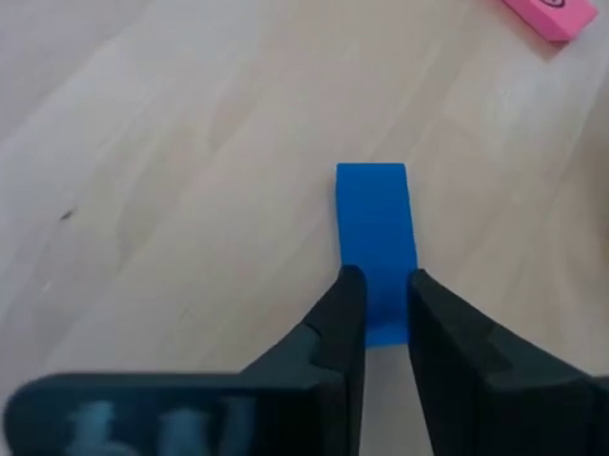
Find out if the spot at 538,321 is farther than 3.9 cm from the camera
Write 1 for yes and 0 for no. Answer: 1
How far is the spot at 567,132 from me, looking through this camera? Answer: 10.9 cm
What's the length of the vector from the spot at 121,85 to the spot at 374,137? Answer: 6.2 cm
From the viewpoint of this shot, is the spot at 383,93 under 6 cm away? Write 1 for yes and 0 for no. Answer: 0
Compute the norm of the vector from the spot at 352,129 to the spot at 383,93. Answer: 1.4 cm
